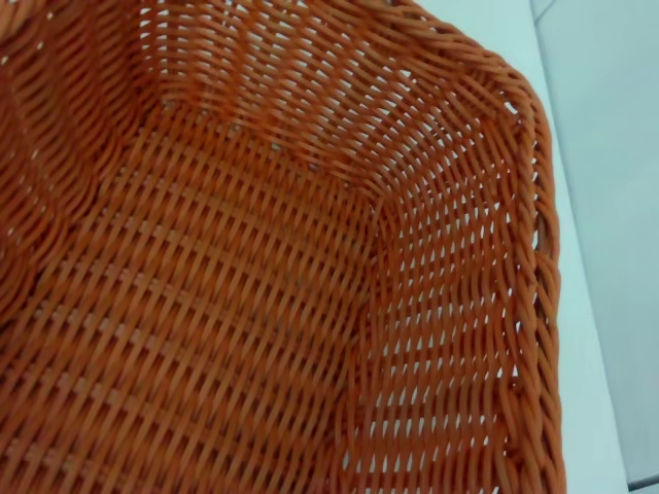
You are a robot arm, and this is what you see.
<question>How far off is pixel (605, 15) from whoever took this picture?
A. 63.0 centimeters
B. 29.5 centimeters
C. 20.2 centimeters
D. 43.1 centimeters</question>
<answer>D. 43.1 centimeters</answer>
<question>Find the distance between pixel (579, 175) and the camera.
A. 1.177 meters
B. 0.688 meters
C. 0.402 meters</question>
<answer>C. 0.402 meters</answer>
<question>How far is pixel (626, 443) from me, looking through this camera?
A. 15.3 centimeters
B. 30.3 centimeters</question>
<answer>B. 30.3 centimeters</answer>
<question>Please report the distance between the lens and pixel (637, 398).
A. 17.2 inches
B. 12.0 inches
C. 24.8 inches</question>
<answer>B. 12.0 inches</answer>
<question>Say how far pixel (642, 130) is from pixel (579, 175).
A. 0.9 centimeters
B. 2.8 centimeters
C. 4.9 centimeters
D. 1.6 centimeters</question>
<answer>C. 4.9 centimeters</answer>
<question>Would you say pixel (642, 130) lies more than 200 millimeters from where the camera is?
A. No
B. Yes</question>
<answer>B. Yes</answer>
